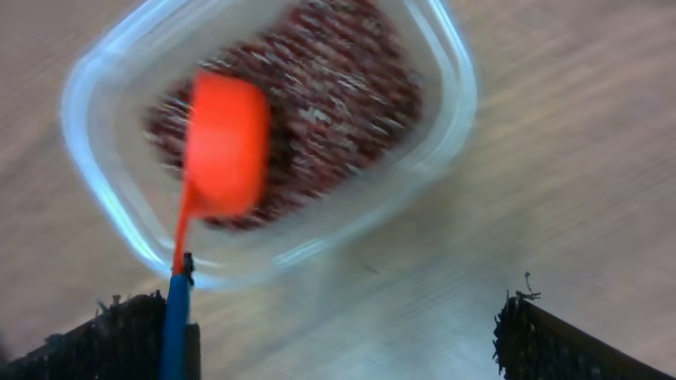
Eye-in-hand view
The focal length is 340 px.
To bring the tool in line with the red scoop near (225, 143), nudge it left.
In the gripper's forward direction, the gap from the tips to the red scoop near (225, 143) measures 66 mm.
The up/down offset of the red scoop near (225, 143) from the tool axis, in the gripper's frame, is 29 mm up.
